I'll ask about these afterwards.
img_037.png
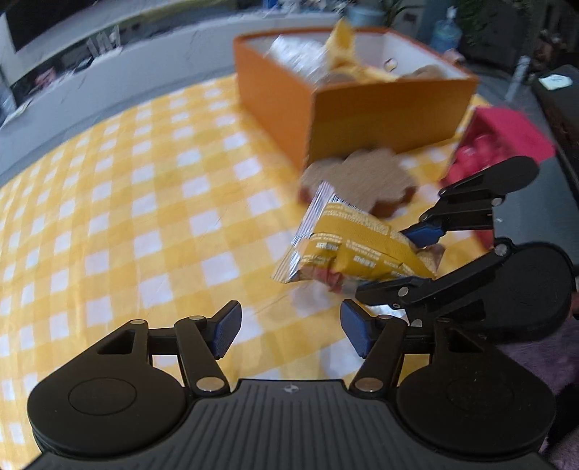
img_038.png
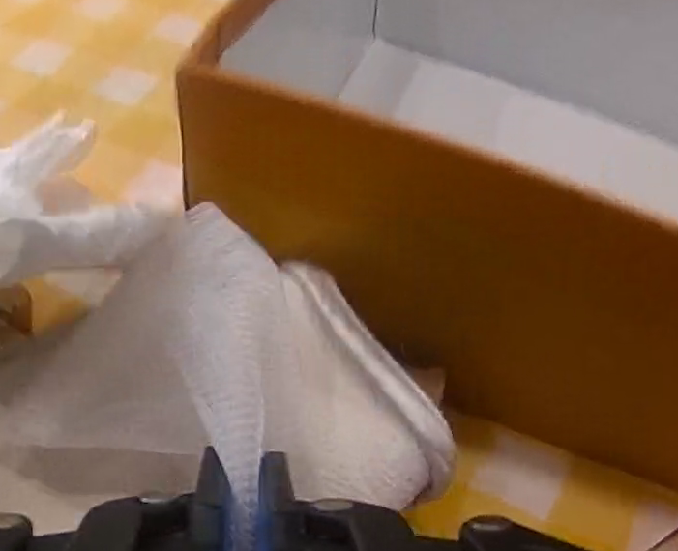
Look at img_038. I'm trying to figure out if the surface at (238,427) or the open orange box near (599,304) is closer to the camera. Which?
surface at (238,427)
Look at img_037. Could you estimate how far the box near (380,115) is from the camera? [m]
0.250
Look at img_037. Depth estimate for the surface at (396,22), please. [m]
1.548
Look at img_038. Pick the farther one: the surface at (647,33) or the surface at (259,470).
surface at (647,33)
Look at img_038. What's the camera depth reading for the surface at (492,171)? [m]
0.173
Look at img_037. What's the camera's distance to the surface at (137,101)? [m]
1.193
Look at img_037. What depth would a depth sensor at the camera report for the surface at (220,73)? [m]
1.321
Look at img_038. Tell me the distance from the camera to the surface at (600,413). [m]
0.227
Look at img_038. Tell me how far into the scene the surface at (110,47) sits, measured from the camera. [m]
0.382
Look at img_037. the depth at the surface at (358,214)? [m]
0.186
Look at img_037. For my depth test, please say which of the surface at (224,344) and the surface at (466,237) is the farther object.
surface at (466,237)
